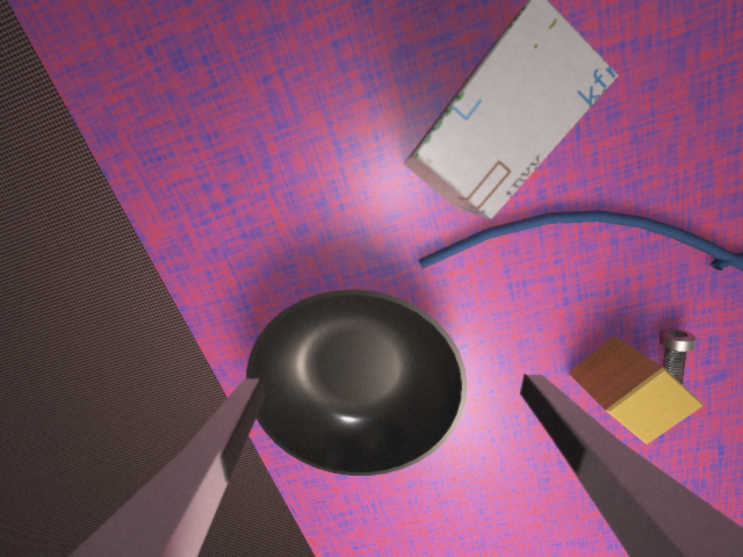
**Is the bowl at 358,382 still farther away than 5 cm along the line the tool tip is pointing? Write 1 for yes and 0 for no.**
1

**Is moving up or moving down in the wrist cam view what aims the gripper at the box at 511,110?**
up

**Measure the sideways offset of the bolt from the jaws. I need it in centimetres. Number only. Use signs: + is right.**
17.8

